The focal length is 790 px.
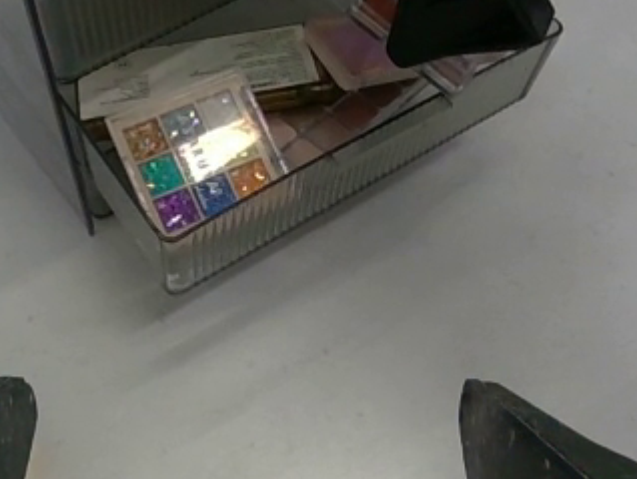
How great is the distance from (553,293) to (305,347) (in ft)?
0.473

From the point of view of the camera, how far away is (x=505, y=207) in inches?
18.77

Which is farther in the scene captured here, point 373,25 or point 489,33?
point 373,25

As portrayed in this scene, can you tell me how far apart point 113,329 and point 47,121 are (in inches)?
4.36

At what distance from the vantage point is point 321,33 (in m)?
0.415

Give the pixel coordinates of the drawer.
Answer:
(327,213)

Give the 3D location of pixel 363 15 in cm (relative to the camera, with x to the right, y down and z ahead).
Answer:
(2.3, -11.7, 42.8)

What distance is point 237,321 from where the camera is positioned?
418mm

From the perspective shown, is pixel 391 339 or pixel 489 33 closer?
pixel 489 33

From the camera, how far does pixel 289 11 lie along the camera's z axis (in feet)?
1.461

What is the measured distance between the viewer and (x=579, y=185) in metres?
0.491

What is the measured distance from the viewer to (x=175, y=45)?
1.303 feet

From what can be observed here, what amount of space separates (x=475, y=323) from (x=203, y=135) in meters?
0.177

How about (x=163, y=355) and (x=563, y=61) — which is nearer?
(x=163, y=355)

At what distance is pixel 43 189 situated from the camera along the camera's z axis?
1.490 ft

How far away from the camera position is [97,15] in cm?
34.4

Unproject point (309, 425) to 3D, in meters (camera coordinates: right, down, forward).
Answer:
(-0.005, 0.094, 0.389)

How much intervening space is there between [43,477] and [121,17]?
217 millimetres

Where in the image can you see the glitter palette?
[195, 153]
